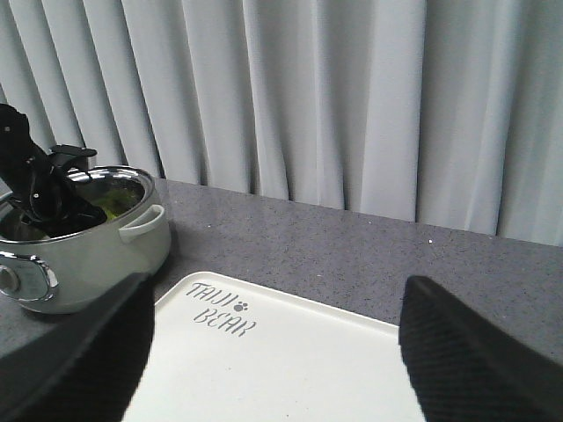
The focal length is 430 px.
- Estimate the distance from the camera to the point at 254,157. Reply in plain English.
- Along the camera's viewing axis, the point at 254,157 is 89.8 centimetres out.
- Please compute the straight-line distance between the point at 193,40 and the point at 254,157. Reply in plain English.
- The vector from the point at 193,40 to the point at 254,157 has a length of 25.0 centimetres.
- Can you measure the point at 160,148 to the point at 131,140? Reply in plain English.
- Measured in 3D, the distance from the point at 160,148 to the point at 131,140 is 8.4 centimetres.
